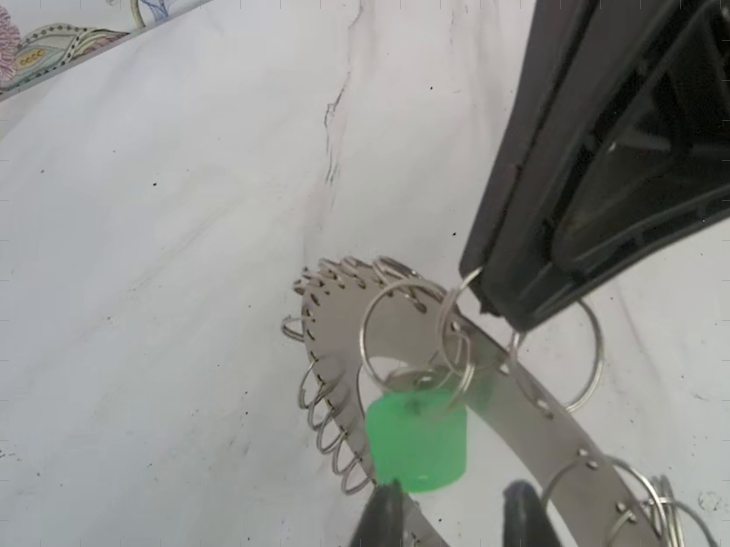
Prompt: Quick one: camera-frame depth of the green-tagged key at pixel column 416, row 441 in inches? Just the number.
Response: 5.1

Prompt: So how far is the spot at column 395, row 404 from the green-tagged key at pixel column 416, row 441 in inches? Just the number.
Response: 0.3

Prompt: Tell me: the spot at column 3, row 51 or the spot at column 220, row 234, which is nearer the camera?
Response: spot at column 220, row 234

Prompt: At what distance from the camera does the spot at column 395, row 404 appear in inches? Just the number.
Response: 5.1

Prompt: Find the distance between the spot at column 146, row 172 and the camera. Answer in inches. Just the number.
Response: 16.4

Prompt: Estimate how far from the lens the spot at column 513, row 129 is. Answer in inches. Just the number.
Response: 4.3

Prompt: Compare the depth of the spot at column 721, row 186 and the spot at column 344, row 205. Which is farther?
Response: spot at column 344, row 205

